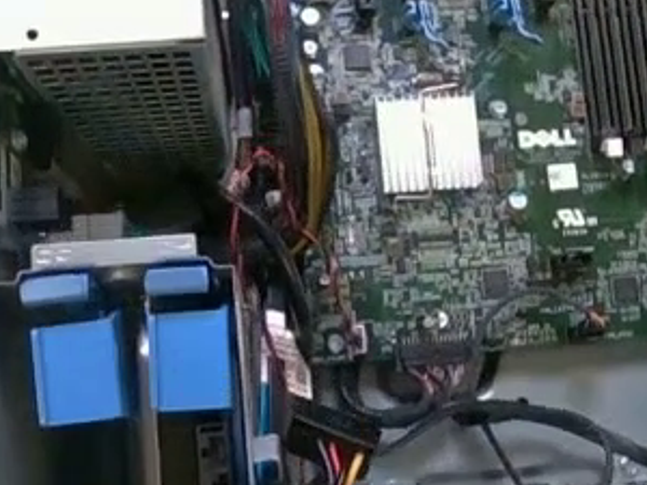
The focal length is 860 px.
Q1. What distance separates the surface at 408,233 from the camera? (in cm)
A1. roughly 37.7 cm

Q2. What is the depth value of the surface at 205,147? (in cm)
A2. roughly 32.5 cm

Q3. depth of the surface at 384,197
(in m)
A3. roughly 0.378 m

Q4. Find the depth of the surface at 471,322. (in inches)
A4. roughly 14.6 in

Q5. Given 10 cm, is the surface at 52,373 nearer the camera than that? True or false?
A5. false

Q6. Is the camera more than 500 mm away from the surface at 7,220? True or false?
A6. false

